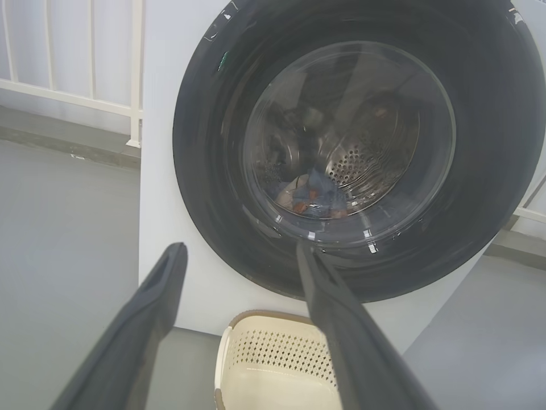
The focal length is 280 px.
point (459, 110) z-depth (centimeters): 34.6
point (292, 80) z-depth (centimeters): 36.1
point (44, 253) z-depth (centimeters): 66.7
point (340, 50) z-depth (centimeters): 33.6
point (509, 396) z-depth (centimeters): 67.0
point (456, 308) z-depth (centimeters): 91.5
